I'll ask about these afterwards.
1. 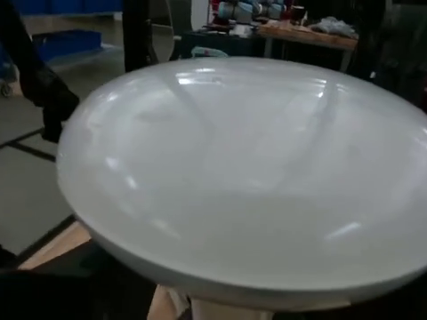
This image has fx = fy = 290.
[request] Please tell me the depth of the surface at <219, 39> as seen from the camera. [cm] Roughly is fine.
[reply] 225
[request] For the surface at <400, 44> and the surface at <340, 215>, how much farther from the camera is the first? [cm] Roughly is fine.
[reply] 17
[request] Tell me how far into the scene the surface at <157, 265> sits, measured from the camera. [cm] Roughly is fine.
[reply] 6
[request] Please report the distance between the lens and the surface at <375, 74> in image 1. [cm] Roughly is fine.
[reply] 25
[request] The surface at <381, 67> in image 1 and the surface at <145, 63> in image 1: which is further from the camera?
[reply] surface at <145, 63> in image 1
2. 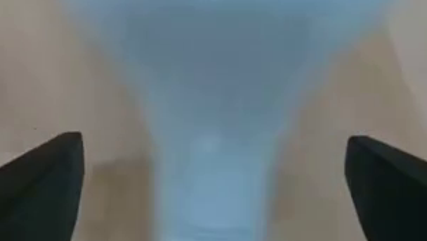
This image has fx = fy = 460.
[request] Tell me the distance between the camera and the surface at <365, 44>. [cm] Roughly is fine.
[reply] 18
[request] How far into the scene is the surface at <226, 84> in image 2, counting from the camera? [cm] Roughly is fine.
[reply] 12
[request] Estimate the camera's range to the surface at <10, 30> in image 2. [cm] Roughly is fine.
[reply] 16
